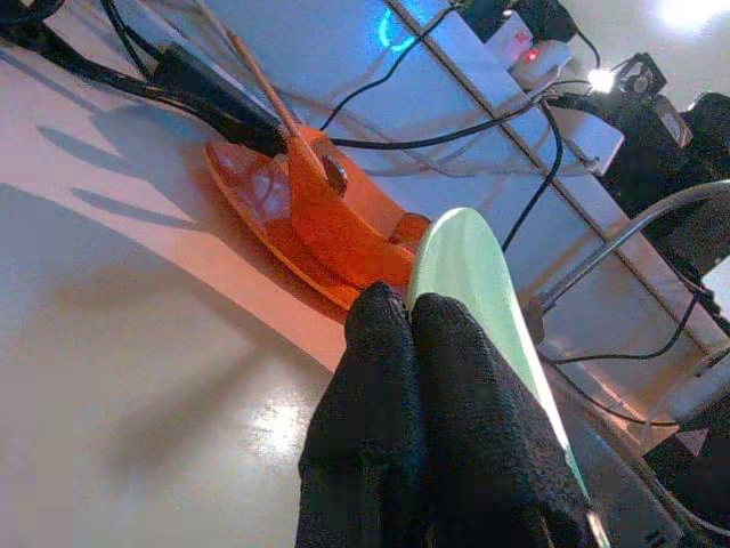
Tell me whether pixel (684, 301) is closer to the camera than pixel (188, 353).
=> no
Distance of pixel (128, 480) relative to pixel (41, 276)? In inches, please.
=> 3.1 in
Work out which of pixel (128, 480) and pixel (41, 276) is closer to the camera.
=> Pixel (128, 480), it seems.
